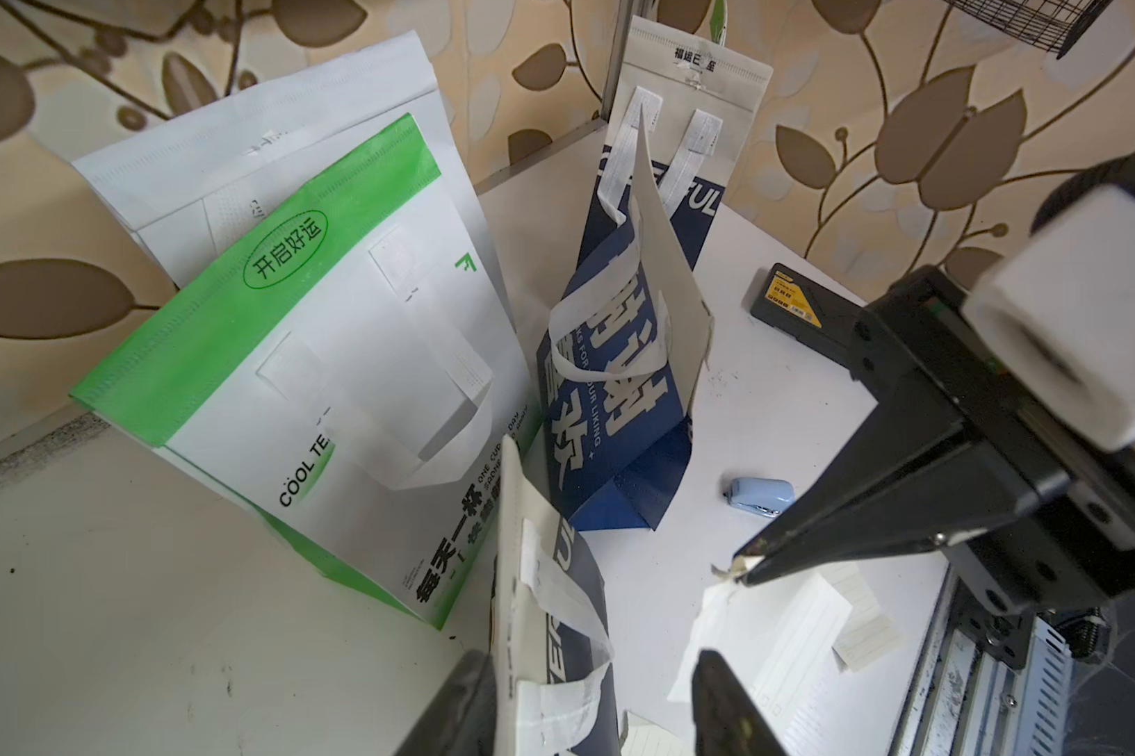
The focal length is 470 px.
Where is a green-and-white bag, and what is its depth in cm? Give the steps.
Position in the image: (324, 379)
Edges: (256, 509), (461, 218)
Span in the image = sqrt((461 - 256)^2 + (509 - 218)^2) = 356 px
True span: about 19.1 cm
Distance = focal length * true span / span in the image = 470 * 19.1 / 356 = 25.2 cm
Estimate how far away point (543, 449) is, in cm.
46.1
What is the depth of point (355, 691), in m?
0.347
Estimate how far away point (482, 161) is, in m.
0.652
